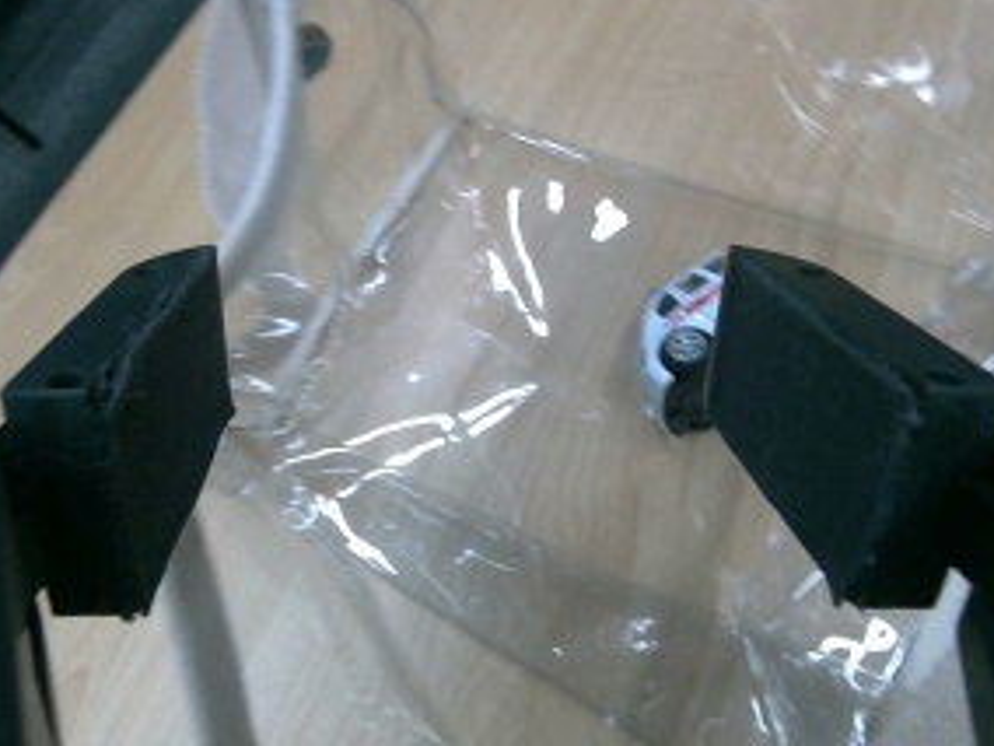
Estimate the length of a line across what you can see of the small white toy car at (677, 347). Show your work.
Actual size: about 5.3 cm
Edges: (670, 428), (685, 275)
Apparent size = sqrt((685 - 670)^2 + (428 - 275)^2) = 154 px
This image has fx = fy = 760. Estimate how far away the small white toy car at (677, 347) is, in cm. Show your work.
Depth = focal length * actual size / apparent size = 760 * 5.3 / 154 = 26.2 cm
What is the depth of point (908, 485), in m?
0.07
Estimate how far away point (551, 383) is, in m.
0.30
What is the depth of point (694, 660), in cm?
24.5
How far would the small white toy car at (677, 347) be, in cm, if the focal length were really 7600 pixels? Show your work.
Depth = focal length * actual size / apparent size = 7600 * 5.3 / 154 = 261.6 cm
